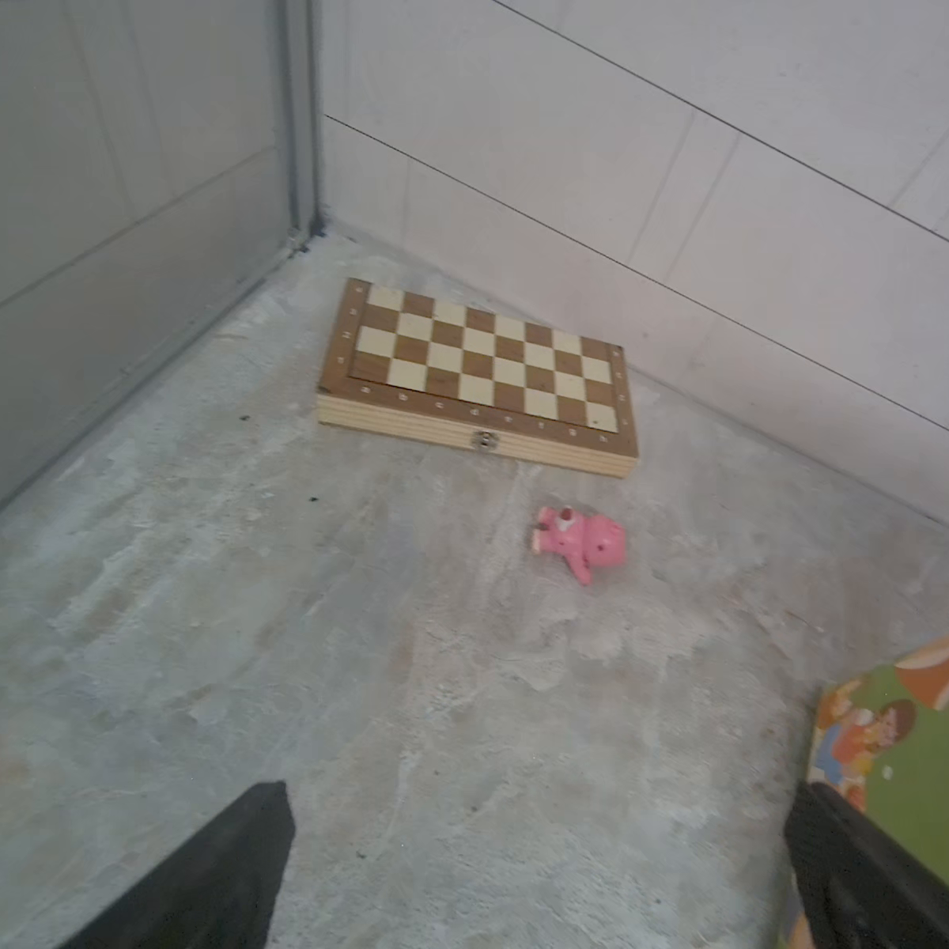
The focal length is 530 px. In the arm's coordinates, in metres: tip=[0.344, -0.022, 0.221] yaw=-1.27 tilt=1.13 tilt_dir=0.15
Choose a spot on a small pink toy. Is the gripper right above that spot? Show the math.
Small pink toy: pixel (588, 538)
Going straight down, the gripper lands at: (401, 889)
Offset right in the image ≈ 0.094 m
Offset up in the image ≈ 0.184 m
Image right, in the arm's axes = (cos(yaw), sin(yaw)) = (cos(-1.27), sin(-1.27)) = (0.296, -0.955)
Image up, in the arm's axes = (-sin(yaw), cos(yaw)) = (0.955, 0.296)
Move = offset right × image right + offset up × image up = 0.094 × (0.296, -0.955) + 0.184 × (0.955, 0.296) = (0.204, -0.035) m
New position = tip + move = (0.344, -0.022) + (0.204, -0.035) = (0.548, -0.057) m
Length of the move = √(0.204² + (-0.035)²) = 0.207 m
Lined up (within 0.02 m)? 0.207 ≥ 0.02, so no
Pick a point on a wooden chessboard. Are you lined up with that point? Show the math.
Wooden chessboard: pixel (435, 370)
Going straight down, the gripper lands at: (401, 889)
Offset right in the image ≈ -0.024 m, ignoring height (the point only appears right of the landing spot because of the viewpoint)
Offset up in the image ≈ 0.300 m
Image right, in the arm's axes = (cos(yaw), sin(yaw)) = (cos(-1.27), sin(-1.27)) = (0.296, -0.955)
Image up, in the arm's axes = (-sin(yaw), cos(yaw)) = (0.955, 0.296)
Move = offset right × image right + offset up × image up = -0.024 × (0.296, -0.955) + 0.300 × (0.955, 0.296) = (0.279, 0.112) m
New position = tip + move = (0.344, -0.022) + (0.279, 0.112) = (0.623, 0.090) m
Length of the move = √(0.279² + 0.112²) = 0.301 m
Lined up (within 0.02 m)? 0.301 ≥ 0.02, so no
